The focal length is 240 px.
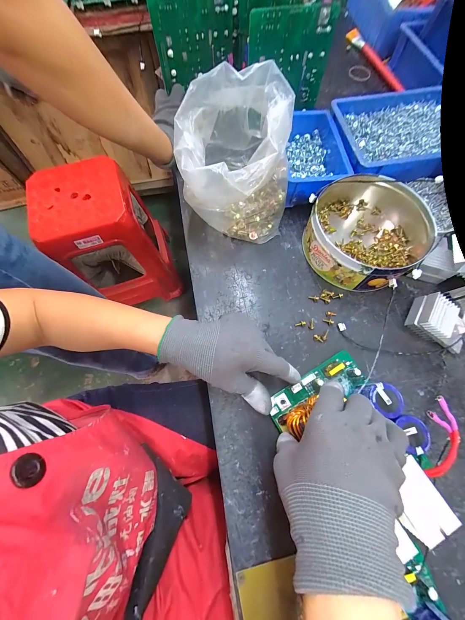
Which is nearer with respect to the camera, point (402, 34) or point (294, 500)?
point (294, 500)

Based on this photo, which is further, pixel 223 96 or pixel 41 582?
pixel 223 96

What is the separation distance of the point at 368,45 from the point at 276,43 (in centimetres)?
34.9

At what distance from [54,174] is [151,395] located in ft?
2.720

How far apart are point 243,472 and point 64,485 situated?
0.168 metres

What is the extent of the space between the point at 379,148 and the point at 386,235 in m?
0.145

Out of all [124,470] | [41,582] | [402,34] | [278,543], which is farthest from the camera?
[402,34]

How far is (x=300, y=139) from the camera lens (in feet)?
1.343

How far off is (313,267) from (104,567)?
397mm

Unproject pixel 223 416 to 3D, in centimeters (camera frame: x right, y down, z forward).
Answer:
(-1.1, 12.4, 28.3)

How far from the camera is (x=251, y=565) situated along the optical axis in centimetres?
23.6

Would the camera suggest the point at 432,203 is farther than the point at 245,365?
Yes

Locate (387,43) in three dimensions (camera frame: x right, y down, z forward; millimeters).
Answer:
(318, -546, 496)

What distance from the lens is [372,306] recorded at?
33.0 cm

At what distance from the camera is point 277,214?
36.3 cm

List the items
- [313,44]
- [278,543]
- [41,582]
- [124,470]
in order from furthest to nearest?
[313,44] > [124,470] > [278,543] > [41,582]

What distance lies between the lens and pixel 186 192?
339mm

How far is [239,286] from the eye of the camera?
0.343m

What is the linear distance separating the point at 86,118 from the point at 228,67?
17.9 centimetres

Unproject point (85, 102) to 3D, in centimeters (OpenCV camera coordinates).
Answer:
(-16.2, -22.9, 26.8)

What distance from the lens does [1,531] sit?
160 millimetres

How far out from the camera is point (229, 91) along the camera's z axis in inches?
11.70

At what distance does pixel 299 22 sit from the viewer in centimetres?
32.9
